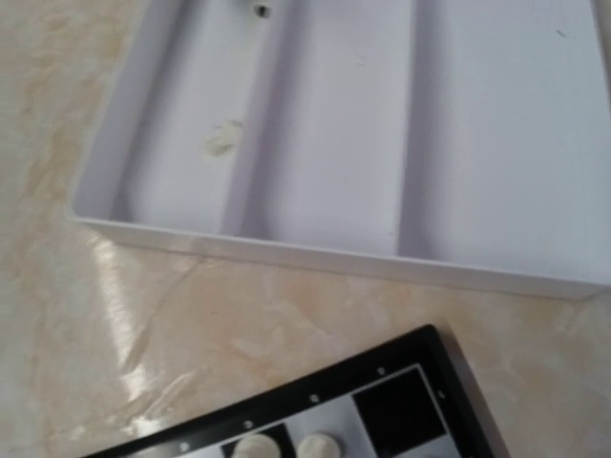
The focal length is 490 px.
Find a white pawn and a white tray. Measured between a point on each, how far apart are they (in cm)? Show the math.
White pawn: at (326, 443), depth: about 19.7 cm
White tray: at (425, 142), depth: about 25.7 cm
Gap across the image: about 14.9 cm
Depth gap = 25.7 - 19.7 = 6.0 cm
Total distance = sqrt(gap across the image^2 + depth gap^2) = sqrt(14.9^2 + 6.0^2) = 16.1 cm
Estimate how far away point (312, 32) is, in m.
0.293
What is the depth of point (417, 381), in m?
0.203
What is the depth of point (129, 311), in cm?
24.9
